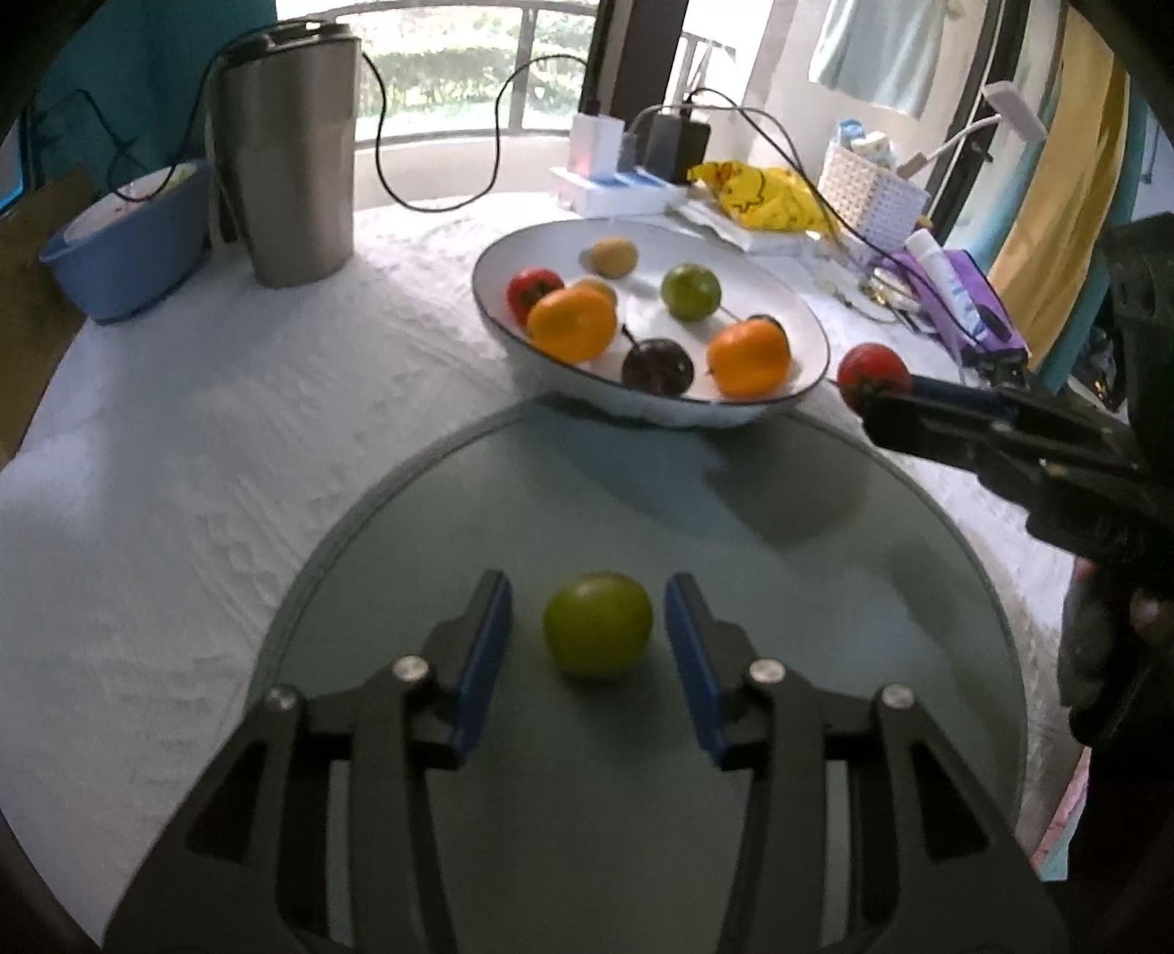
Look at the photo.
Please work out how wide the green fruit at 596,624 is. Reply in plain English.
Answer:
It measures about 2.7 centimeters.
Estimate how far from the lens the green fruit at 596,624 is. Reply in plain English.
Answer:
The green fruit at 596,624 sits about 10.3 centimeters away.
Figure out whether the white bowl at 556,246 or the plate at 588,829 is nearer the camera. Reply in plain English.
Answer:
The plate is closer to the camera.
